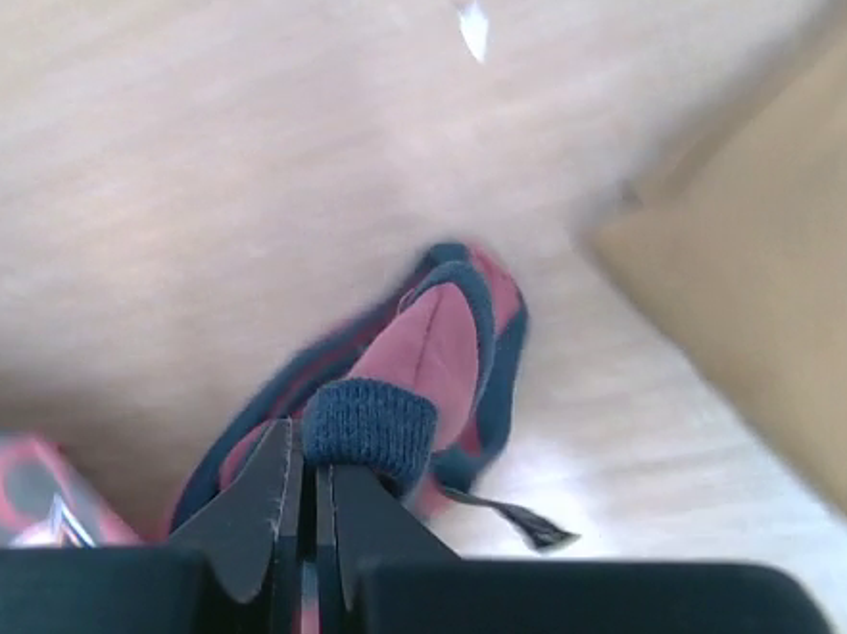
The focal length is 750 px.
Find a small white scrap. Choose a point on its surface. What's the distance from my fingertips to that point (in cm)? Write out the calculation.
Where the fingertips would meet: pixel (311, 440), depth ~ 14.9 cm
Small white scrap: pixel (473, 24), depth ~ 34.4 cm
Forward = object depth - fingertip depth = 34.4 - 14.9 = 19.5 cm
Right of the fingertips ~ 7.1 cm
Down from the fingertips ~ -16.7 cm
Straight-line distance = sqrt(forward**2 + right**2 + down**2) = sqrt(19.5**2 + 7.1**2 + (-16.7)**2) = 26.6 cm
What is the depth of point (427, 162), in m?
0.353
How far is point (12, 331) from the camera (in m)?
0.439
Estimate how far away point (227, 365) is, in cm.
39.2
